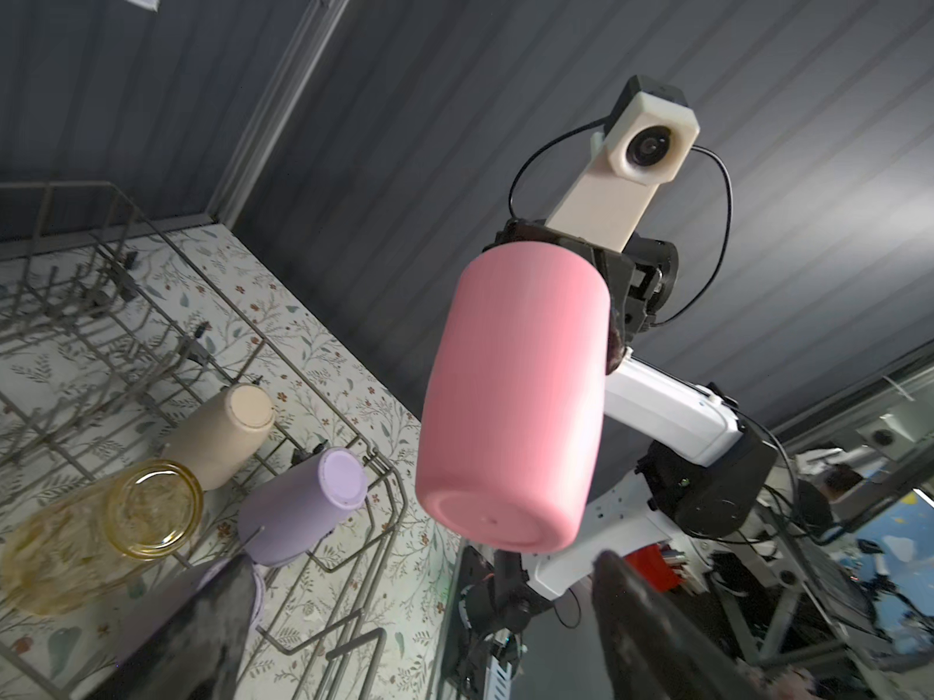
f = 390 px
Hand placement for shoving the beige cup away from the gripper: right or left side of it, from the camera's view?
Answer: Right
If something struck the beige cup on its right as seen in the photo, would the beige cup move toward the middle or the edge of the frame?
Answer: The edge
